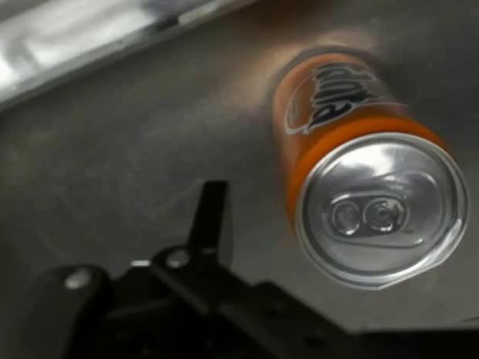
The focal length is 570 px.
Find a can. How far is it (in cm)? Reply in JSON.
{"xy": [376, 193], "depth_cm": 17.0}
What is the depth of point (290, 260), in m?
0.303
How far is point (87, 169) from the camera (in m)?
0.274
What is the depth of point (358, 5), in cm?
25.3
